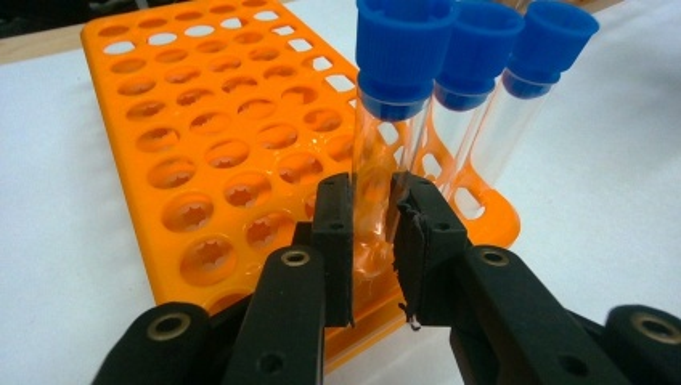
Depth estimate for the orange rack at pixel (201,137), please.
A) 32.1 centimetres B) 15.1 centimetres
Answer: B)
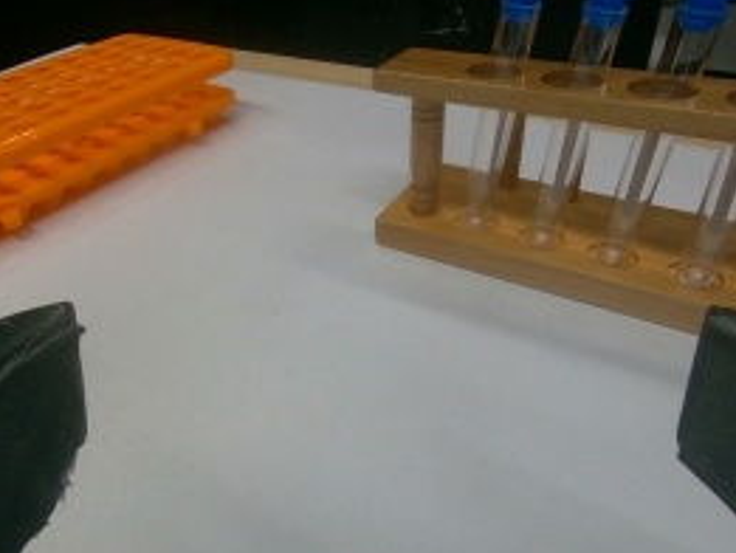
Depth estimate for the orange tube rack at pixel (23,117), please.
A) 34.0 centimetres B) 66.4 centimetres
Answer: A)
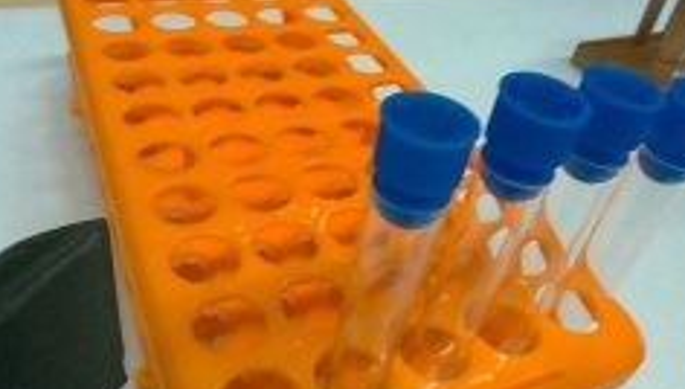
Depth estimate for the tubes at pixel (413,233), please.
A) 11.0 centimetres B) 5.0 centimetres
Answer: A)
